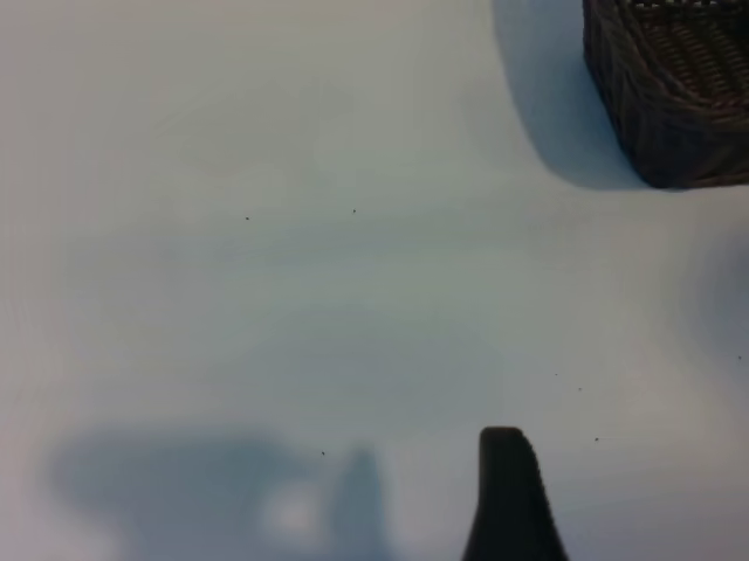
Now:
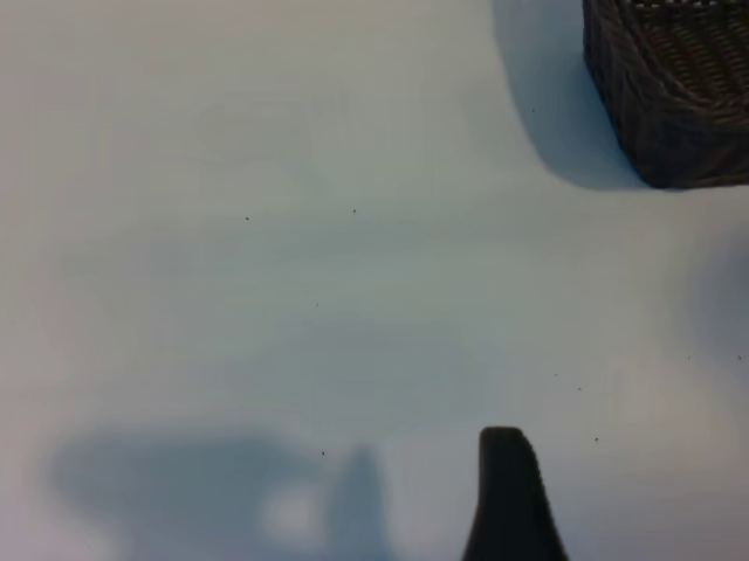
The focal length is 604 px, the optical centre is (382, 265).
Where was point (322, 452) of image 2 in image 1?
[321, 453]
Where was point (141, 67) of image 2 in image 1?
[139, 65]
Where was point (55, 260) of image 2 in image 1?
[53, 259]
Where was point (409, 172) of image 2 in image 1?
[408, 171]
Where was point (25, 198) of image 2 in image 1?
[23, 197]
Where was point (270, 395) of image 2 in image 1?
[270, 395]
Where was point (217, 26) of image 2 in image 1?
[215, 24]
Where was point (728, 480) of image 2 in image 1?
[727, 481]
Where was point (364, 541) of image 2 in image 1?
[364, 542]
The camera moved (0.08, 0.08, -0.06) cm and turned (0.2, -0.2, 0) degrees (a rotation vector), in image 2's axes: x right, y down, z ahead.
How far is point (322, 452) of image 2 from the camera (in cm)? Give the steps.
In image 1: (321, 453)
Lens distortion: small
With the camera's turn undone = (321, 453) rotated by (-0.2, 0.2, 0) degrees = (323, 455)
Parallax in y = 455 - 452 = 3 px, too small to triangulate
Estimated depth ≈ 27.5 cm
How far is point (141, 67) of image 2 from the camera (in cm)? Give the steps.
In image 1: (139, 65)
Lens distortion: small
With the camera's turn undone = (139, 65) rotated by (-0.2, 0.2, 0) degrees = (142, 68)
Parallax in x = 142 - 141 = 1 px, too small to triangulate
Estimated depth ≈ 39.7 cm
